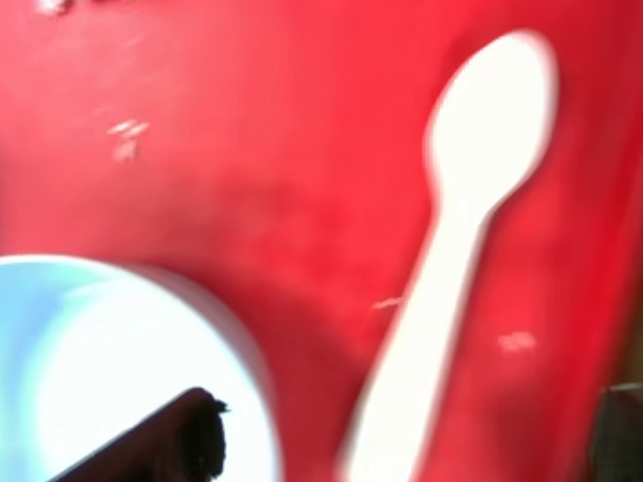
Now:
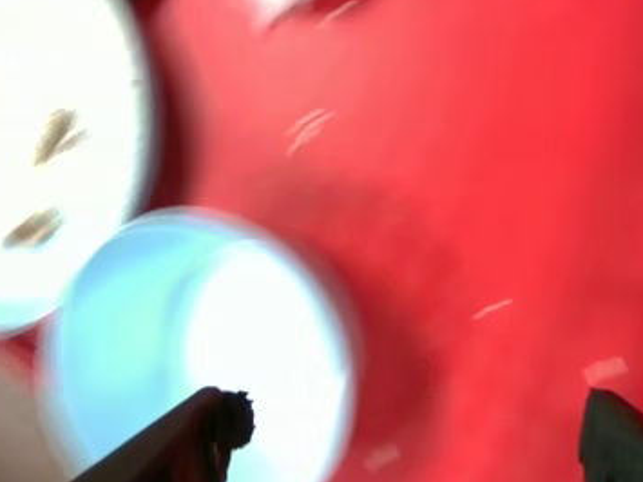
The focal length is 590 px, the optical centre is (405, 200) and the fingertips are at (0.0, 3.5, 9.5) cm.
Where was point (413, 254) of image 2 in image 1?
[292, 254]
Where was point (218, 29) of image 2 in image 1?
out of view
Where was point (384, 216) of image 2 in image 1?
[249, 216]
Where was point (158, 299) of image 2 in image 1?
out of view
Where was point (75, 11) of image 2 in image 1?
out of view
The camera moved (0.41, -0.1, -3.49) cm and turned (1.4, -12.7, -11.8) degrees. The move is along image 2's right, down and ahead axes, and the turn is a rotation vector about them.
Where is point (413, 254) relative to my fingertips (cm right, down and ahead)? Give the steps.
In image 1: (292, 254)
Lens distortion: small
Without the rotation = (292, 254) rotated by (-1.4, 12.7, 11.8) degrees = (413, 257)
Parallax in y = 257 - 254 = 3 px, too small to triangulate
Estimated depth ≈ 23.3 cm
Right of the camera = (x - centre x) · depth / focal length = (413 - 405) · 23.3 / 590 = 0.3 cm
Down from the camera = (y - centre y) · depth / focal length = (254 - 200) · 23.3 / 590 = 2.1 cm
Offset = (right, down, depth) - fingertips = (0.3, 2.1, 23.3) - (0.0, 3.5, 9.5) = (0.3, -1.4, 13.8) cm
Between the fingers? no
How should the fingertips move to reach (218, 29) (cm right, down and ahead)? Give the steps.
In image 1: out of view, so can't triangulate
Estimated depth ≈ 24.7 cm
Right of the camera = (x - centre x) · depth / focal length = (218 - 405) · 24.7 / 590 = -7.8 cm
Down from the camera = (y - centre y) · depth / focal length = (29 - 200) · 24.7 / 590 = -7.2 cm
Offset = (right, down, depth) - fingertips = (-7.8, -7.2, 24.7) - (0.0, 3.5, 9.5) = (-7.8, -10.7, 15.2) cm
Between the fingers? no
